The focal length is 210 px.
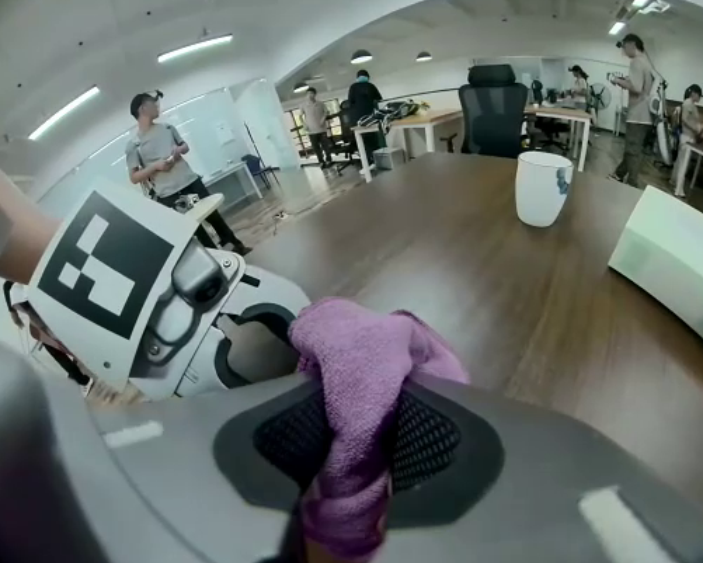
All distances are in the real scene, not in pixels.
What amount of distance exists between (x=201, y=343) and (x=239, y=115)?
5.563 meters

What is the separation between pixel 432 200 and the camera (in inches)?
14.49

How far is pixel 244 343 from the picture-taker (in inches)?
9.64

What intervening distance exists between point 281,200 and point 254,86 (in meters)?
3.188

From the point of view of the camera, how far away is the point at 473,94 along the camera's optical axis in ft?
3.592

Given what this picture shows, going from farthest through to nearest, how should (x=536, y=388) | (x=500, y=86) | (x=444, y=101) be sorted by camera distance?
(x=444, y=101) > (x=500, y=86) > (x=536, y=388)

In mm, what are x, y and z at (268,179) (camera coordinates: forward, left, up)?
(4721, 2074, 2488)

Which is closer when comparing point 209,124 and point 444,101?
point 444,101

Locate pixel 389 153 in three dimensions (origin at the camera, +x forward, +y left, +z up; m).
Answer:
(2.681, -0.526, 1.822)

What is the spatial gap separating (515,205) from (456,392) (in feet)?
1.190

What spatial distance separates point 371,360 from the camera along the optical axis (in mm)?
86

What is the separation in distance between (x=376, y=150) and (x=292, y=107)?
3334mm

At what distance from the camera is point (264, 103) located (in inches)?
149.87

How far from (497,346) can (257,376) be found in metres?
0.232

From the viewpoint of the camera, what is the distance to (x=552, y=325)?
0.481ft

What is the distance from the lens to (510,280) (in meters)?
0.196

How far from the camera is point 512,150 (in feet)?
3.773

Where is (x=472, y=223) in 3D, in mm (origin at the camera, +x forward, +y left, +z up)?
(284, -183, 86)

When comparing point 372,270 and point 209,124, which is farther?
point 209,124

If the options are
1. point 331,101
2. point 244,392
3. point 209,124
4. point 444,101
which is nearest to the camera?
point 244,392

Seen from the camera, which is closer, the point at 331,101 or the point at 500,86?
the point at 500,86

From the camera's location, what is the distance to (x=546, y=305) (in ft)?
0.527

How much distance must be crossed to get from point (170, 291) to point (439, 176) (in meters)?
0.535
